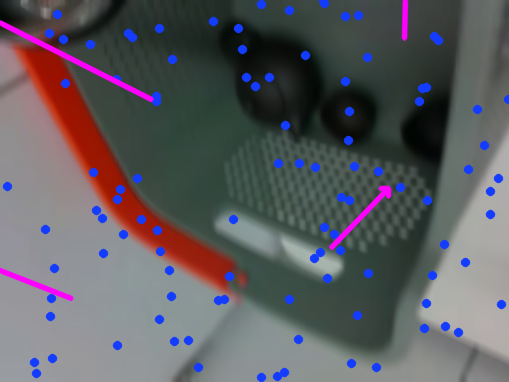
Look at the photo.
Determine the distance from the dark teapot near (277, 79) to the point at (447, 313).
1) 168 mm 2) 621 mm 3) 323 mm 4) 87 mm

3

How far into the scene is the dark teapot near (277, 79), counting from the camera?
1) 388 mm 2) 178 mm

1

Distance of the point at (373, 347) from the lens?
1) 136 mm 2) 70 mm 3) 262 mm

3

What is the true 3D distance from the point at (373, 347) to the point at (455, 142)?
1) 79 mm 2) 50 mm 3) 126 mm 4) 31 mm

3

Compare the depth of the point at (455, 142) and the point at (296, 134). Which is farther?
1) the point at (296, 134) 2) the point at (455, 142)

1

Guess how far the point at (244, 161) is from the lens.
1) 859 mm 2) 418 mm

2

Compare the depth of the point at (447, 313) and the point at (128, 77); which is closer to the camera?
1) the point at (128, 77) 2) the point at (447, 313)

1

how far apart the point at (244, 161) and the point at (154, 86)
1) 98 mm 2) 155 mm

1

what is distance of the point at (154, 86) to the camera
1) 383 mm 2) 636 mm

1

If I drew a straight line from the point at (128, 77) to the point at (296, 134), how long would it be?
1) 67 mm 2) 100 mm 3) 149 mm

3

